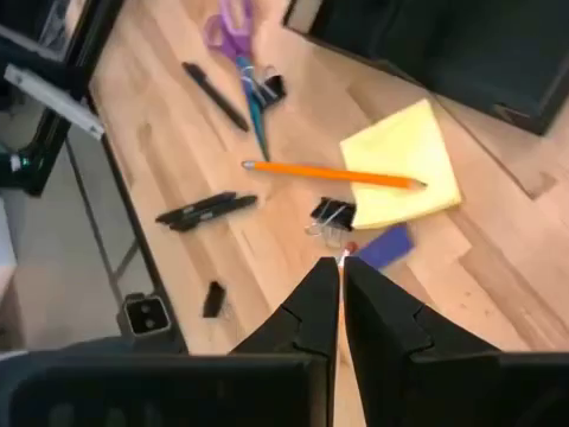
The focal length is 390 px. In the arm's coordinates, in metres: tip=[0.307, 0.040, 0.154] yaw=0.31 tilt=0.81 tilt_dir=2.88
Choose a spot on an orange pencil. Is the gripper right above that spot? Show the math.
Orange pencil: at (281, 167)
Spot straight below the gripper: (506, 253)
Offset right in the picture: about -0.178 m
Offset up in the picture: about 0.067 m
Picture right, in the arm's axes = (cos(yaw), sin(yaw)) = (cos(0.31), sin(0.31)) = (0.952, 0.305)
Picture up, in the arm's axes = (-sin(yaw), cos(yaw)) = (-0.305, 0.952)
Move = offset right * picture right + offset up * picture up = -0.178 * (0.952, 0.305) + 0.067 * (-0.305, 0.952) = (-0.190, 0.009) m
New position = tip + move = (0.307, 0.040) + (-0.190, 0.009) = (0.117, 0.049) m
Distance to move = sqrt((-0.190)^2 + 0.009^2) = 0.190 m
Lined up (within 0.02 m)? 0.190 >= 0.02, so no
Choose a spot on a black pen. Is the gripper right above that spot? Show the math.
Black pen: at (195, 70)
Spot straight below the gripper: (506, 253)
Offset right in the picture: about -0.316 m
Offset up in the picture: about 0.191 m
Picture right, in the arm's axes = (cos(yaw), sin(yaw)) = (cos(0.31), sin(0.31)) = (0.952, 0.305)
Picture up, in the arm's axes = (-sin(yaw), cos(yaw)) = (-0.305, 0.952)
Move = offset right * picture right + offset up * picture up = -0.316 * (0.952, 0.305) + 0.191 * (-0.305, 0.952) = (-0.359, 0.085) m
New position = tip + move = (0.307, 0.040) + (-0.359, 0.085) = (-0.052, 0.125) m
Distance to move = sqrt((-0.359)^2 + 0.085^2) = 0.369 m
Lined up (within 0.02 m)? 0.369 >= 0.02, so no
